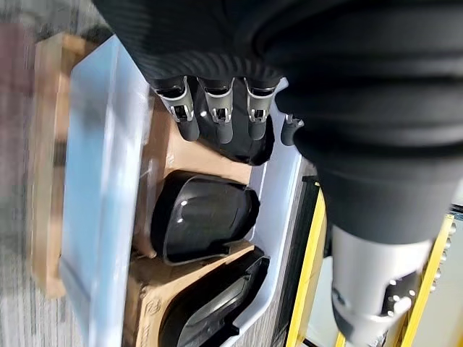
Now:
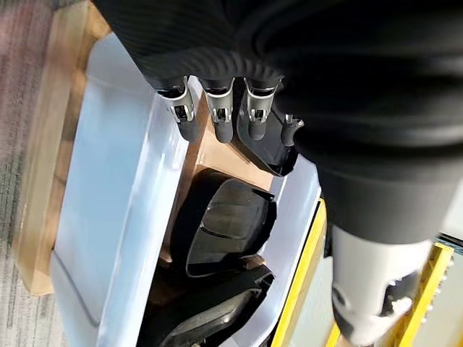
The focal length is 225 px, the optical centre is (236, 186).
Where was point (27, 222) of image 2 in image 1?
[35, 235]
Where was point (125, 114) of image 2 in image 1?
[101, 131]
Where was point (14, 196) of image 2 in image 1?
[22, 215]
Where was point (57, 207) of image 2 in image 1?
[59, 219]
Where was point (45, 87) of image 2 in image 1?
[35, 115]
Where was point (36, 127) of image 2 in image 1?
[33, 151]
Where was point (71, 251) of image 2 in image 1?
[75, 254]
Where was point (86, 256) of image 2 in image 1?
[87, 256]
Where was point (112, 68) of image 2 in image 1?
[87, 92]
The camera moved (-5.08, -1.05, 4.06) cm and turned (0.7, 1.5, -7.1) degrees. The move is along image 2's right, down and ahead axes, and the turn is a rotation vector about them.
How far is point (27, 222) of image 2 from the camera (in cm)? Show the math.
Match in image 1: (35, 235)
Lens distortion: small
Without the rotation = (35, 235) rotated by (-0.7, -1.5, 7.1) degrees = (19, 213)
Disparity in y = 213 - 222 = -9 px, too small to triangulate
Depth ≈ 40.0 cm
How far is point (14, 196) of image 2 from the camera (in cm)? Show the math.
Match in image 1: (22, 215)
Lens distortion: small
Without the rotation = (22, 215) rotated by (-0.7, -1.5, 7.1) degrees = (8, 191)
Disparity in x = 8 - 14 = -6 px, too small to triangulate
Depth ≈ 44.5 cm
